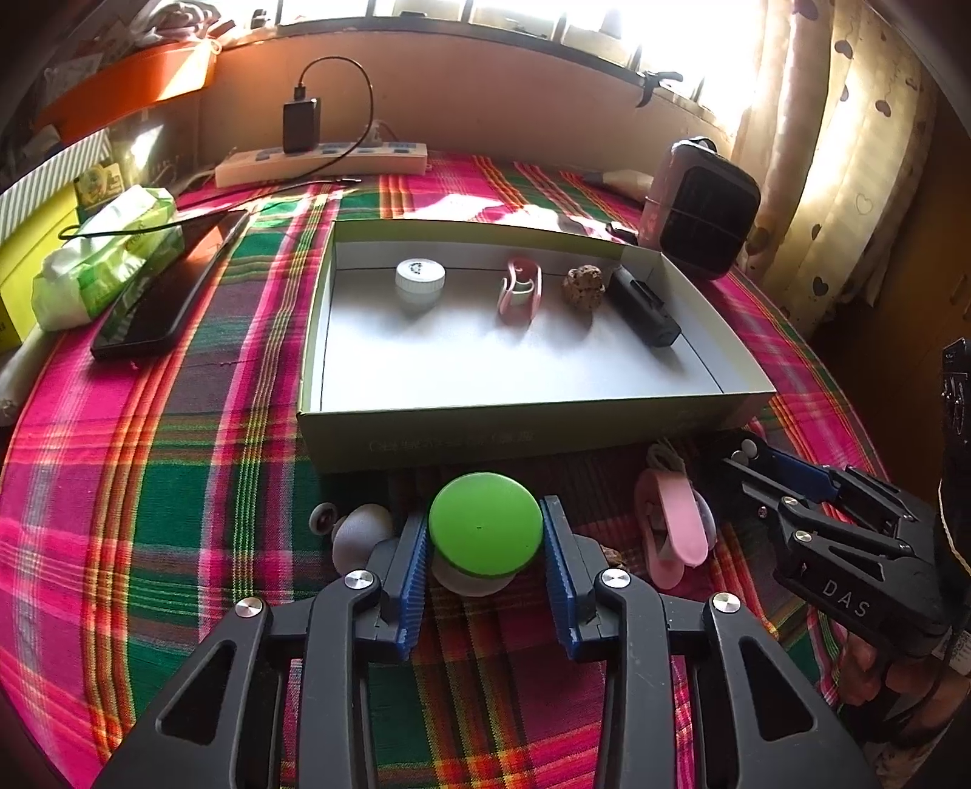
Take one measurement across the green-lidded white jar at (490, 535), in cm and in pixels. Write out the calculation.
True size ≈ 3.2 cm
Edge pixels: (429, 535), (542, 535)
Size in the image = 542 − 429 = 113 px
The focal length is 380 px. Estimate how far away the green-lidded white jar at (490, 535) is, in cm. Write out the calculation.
Distance from the camera = focal length × true size / size in the image = 380 × 3.2 / 113 = 10.8 cm
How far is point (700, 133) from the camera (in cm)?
45.7
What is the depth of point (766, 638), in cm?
4.9
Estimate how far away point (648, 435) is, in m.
0.17
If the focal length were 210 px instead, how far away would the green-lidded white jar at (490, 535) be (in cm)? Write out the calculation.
Distance from the camera = focal length × true size / size in the image = 210 × 3.2 / 113 = 5.9 cm
